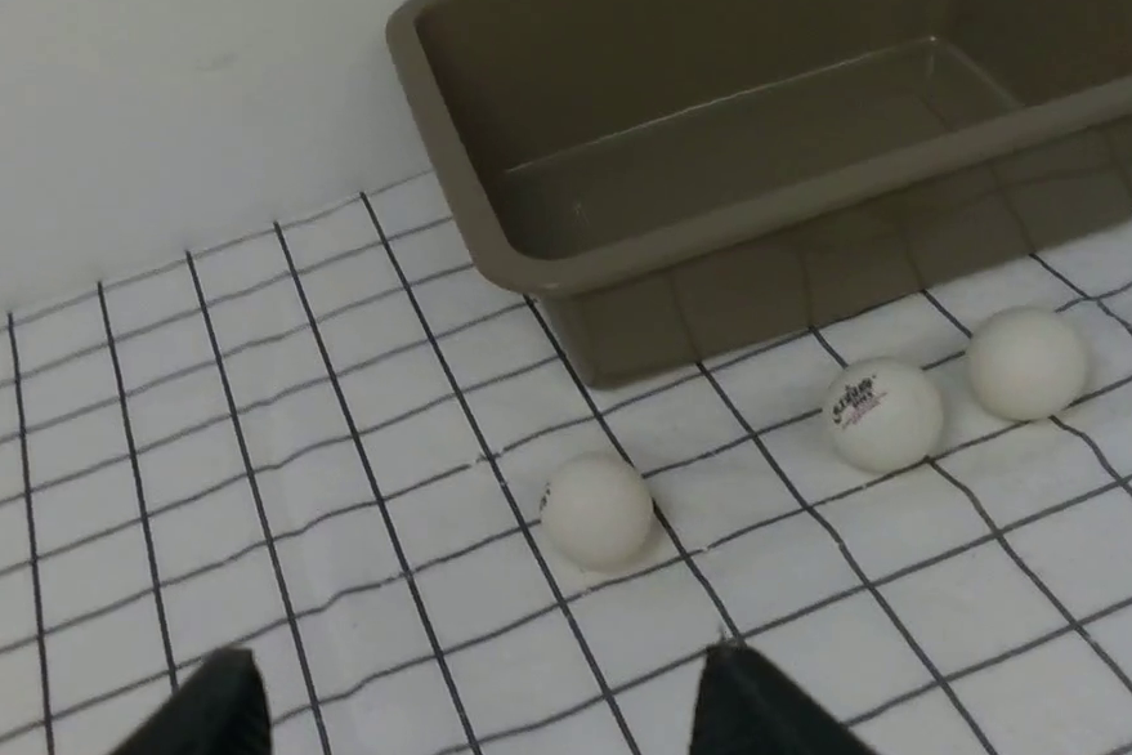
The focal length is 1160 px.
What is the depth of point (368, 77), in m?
0.56
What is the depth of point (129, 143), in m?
0.55
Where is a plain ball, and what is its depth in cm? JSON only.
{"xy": [1029, 352], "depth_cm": 40.6}
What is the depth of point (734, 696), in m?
0.10
